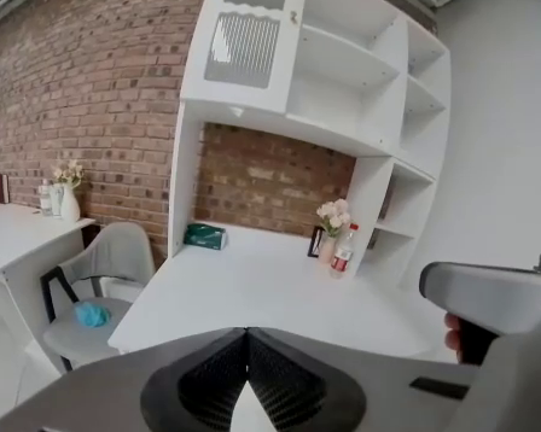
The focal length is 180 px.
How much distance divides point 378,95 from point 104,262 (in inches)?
57.49

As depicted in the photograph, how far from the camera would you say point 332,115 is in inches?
30.33

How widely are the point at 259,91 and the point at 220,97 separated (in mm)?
110

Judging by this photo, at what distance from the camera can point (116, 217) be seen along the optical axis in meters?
0.782

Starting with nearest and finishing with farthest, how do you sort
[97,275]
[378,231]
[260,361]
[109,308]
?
[260,361] < [109,308] < [97,275] < [378,231]

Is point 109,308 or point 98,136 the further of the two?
point 98,136

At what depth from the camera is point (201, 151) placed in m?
0.782

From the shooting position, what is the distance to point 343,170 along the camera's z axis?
0.920m

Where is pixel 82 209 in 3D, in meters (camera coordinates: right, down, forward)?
(-1.064, -0.065, 0.723)

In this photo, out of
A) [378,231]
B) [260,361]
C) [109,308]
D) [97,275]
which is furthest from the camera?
[378,231]

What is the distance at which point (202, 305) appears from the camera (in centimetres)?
40.7

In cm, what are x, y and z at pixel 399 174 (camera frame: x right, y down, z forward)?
(61.3, -20.5, 78.9)

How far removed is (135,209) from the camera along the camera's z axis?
2.611 feet

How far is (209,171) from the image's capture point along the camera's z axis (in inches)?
32.04

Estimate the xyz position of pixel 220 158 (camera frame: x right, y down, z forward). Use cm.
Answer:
(-22.7, -27.0, 80.7)

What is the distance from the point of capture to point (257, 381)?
8.2 centimetres

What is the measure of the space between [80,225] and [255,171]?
0.949 metres

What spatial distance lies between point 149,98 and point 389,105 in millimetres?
1031

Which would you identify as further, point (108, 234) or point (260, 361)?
point (108, 234)

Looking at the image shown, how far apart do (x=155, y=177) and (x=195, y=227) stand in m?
0.347

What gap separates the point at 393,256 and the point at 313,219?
44.8 cm

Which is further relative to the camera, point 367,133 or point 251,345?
point 367,133

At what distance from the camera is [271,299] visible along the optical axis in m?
0.501
